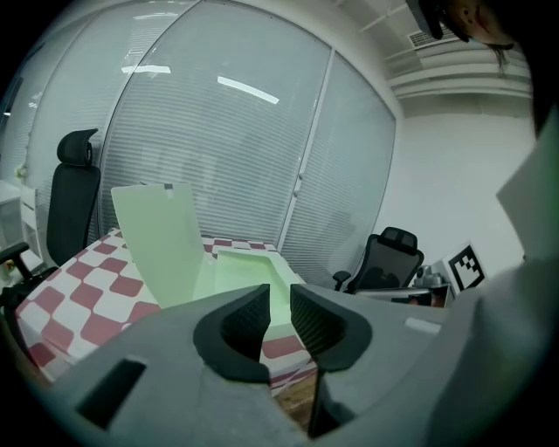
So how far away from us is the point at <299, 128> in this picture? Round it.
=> approx. 27 in
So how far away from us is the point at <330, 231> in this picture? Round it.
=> approx. 39 in
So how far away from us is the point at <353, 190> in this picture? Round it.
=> approx. 39 in
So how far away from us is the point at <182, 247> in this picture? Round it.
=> approx. 10 in
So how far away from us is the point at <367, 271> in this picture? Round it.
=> approx. 40 in
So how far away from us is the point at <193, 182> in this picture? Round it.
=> approx. 22 in
